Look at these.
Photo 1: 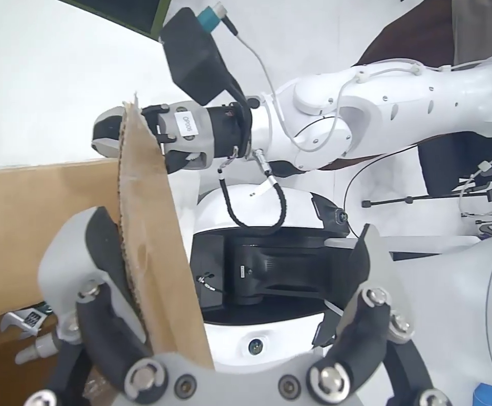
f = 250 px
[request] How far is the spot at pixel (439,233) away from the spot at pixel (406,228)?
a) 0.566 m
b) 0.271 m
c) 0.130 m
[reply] a
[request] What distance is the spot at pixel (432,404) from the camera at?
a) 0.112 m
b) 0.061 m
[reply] b
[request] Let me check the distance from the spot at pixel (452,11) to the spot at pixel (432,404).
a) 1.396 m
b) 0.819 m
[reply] b
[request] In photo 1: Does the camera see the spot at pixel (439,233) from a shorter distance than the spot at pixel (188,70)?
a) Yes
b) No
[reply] b
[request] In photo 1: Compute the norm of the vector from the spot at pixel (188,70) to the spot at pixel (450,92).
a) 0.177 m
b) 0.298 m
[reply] b
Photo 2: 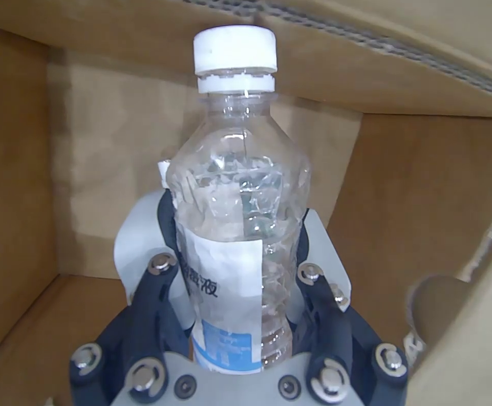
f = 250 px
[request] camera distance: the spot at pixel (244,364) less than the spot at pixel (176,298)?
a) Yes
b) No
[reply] b
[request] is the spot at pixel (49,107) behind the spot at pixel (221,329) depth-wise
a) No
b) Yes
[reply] b
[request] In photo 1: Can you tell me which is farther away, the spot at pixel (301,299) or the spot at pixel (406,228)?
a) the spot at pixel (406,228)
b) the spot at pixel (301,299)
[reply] a
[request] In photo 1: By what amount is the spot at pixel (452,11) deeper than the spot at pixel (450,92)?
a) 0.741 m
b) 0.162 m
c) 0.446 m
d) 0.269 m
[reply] d
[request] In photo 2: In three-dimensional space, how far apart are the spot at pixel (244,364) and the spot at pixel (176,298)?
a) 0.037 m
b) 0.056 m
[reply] b
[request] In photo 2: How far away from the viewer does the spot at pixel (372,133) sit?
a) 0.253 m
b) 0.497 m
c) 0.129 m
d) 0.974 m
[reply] a
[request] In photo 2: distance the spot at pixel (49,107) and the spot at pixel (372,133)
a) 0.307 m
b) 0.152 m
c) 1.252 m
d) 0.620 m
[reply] a
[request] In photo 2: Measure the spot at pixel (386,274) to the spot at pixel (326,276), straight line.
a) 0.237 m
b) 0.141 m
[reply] b
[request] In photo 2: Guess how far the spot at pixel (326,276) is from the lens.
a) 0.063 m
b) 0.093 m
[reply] b
